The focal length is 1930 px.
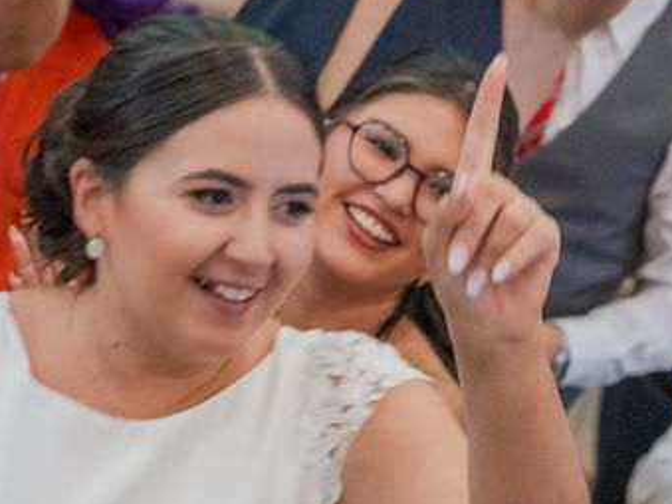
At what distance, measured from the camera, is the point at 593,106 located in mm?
2816

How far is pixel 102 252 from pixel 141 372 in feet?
0.35

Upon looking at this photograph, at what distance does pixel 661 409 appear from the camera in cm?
344

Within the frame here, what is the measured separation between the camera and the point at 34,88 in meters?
3.01

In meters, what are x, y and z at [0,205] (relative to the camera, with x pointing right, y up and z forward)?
(-0.49, 0.07, 2.85)

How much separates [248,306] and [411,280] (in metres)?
0.54

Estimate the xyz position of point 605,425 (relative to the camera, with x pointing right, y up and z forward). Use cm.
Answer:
(49, -32, 353)

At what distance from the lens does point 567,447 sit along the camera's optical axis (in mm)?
1305

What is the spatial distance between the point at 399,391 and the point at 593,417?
11.8 ft

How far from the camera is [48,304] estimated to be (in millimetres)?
1662

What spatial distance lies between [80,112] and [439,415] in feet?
1.35

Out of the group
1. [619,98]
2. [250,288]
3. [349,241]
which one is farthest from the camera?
[619,98]

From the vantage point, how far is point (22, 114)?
9.92ft

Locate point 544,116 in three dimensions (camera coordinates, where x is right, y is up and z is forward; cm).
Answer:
(27, 17, 246)

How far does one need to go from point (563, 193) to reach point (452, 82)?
0.79m

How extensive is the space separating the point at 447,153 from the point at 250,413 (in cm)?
56

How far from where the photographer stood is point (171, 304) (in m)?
1.54

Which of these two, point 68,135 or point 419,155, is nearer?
point 68,135

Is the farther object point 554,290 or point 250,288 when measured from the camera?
point 554,290

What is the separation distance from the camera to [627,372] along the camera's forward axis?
2.92 m

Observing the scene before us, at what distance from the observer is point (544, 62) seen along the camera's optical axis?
2237mm

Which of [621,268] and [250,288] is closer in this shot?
[250,288]

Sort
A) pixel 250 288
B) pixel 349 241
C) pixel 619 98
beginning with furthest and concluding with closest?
pixel 619 98 > pixel 349 241 > pixel 250 288
